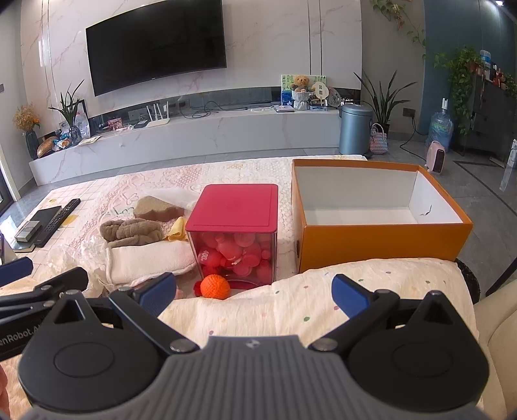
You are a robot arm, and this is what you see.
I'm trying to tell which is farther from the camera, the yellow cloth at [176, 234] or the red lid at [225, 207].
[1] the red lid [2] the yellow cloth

2

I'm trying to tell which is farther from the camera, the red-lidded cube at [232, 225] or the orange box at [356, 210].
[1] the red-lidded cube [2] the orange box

2

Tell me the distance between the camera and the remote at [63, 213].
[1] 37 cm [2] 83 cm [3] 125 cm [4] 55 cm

4

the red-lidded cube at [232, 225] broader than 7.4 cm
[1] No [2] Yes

2

